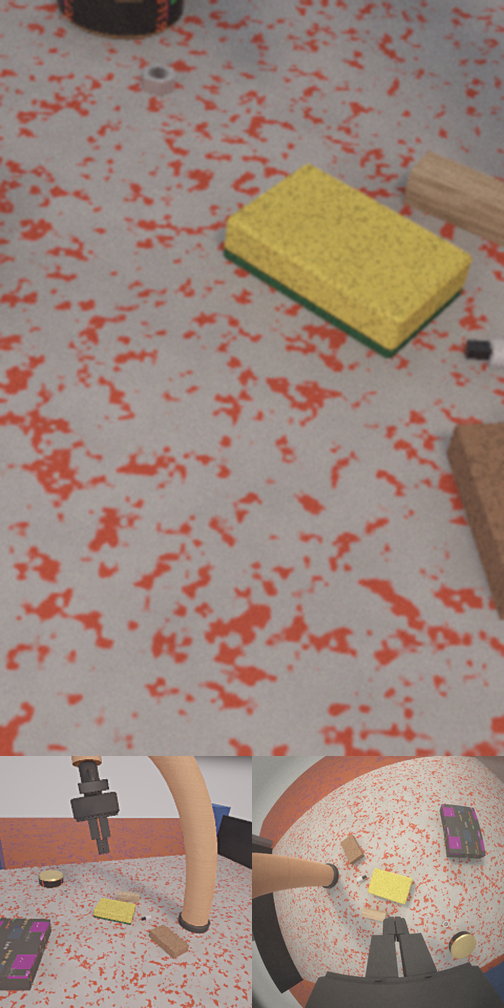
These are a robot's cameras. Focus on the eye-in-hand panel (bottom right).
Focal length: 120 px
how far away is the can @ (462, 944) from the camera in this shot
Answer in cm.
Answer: 22.8
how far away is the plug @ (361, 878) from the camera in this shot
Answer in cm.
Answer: 35.3
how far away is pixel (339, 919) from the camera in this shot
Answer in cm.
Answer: 38.5
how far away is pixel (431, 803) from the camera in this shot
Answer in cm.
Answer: 30.7
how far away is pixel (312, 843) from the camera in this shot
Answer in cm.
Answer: 45.4
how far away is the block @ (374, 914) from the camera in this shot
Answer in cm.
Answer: 32.3
